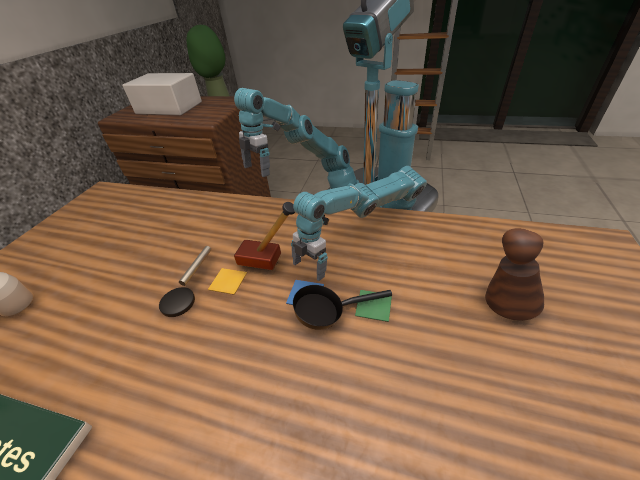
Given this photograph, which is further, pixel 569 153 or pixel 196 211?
pixel 569 153

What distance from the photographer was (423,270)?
3.473 ft

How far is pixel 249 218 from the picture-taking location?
53.08 inches

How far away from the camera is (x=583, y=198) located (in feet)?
8.261

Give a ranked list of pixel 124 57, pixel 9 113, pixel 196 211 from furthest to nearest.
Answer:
pixel 124 57
pixel 9 113
pixel 196 211

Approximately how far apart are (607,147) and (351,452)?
3907 millimetres

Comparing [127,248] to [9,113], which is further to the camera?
[9,113]

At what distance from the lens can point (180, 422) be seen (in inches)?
29.74

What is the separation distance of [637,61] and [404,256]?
3495mm

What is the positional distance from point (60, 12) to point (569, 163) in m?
4.098

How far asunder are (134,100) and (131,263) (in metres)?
1.296

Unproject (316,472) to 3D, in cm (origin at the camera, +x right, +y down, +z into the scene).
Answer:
(-0.7, 49.0, 66.2)

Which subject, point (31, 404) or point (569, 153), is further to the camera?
point (569, 153)

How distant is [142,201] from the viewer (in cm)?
151.2

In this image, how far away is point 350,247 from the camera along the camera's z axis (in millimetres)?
1168

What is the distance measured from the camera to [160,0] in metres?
2.654

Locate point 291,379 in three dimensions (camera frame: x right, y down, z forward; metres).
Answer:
(-0.074, 0.361, 0.814)

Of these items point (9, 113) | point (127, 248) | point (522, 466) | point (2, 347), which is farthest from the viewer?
point (9, 113)

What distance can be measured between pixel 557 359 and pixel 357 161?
8.823ft

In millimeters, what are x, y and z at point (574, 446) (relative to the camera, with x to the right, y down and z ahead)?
(538, 436, 664)

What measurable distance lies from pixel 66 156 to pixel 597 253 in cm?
283.5

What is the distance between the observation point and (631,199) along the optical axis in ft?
8.088

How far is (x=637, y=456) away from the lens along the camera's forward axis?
643 mm
